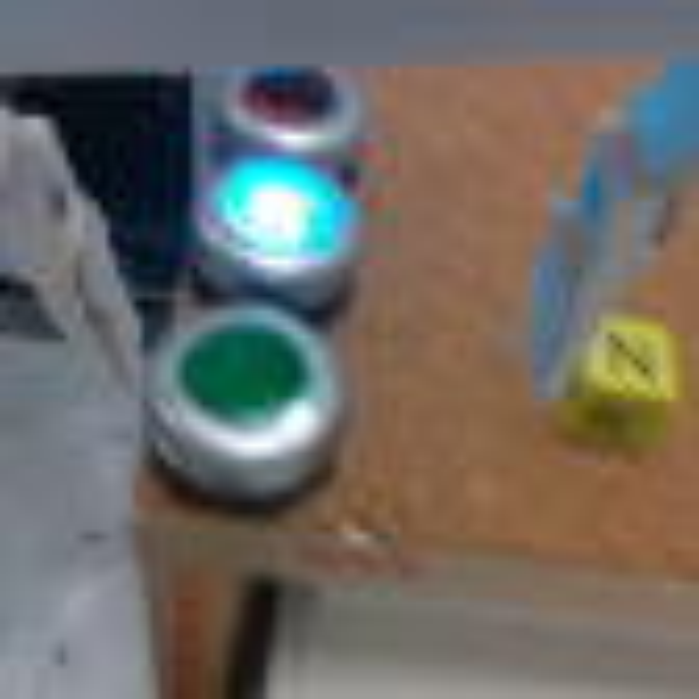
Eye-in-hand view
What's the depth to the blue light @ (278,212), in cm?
about 34.0 cm
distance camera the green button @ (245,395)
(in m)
about 0.297 m
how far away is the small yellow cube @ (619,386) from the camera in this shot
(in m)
about 0.324 m
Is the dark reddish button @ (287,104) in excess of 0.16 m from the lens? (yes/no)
yes
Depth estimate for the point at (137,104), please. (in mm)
about 1741 mm
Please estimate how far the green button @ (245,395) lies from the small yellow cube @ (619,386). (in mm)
about 137 mm
